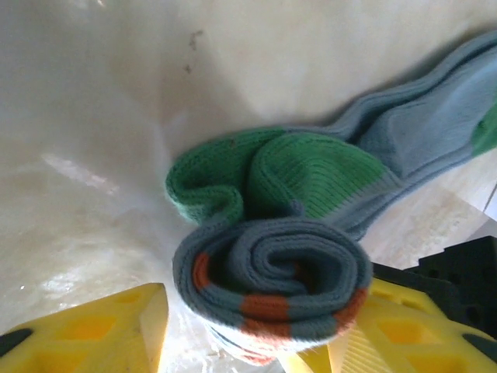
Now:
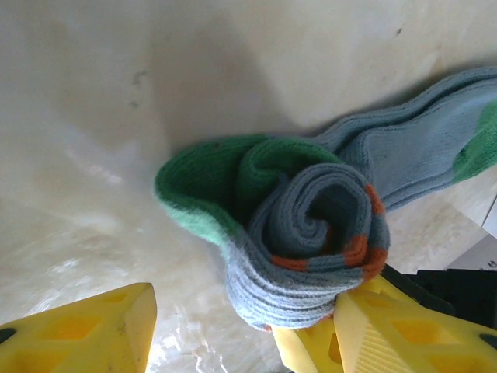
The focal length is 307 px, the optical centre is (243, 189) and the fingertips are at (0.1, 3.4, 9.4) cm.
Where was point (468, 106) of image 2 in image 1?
[489, 72]
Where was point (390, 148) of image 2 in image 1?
[412, 126]
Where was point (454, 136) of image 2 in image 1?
[473, 106]
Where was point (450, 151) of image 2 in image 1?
[469, 123]
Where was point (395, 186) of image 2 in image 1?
[414, 165]
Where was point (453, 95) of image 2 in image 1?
[474, 61]
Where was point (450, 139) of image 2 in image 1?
[468, 110]
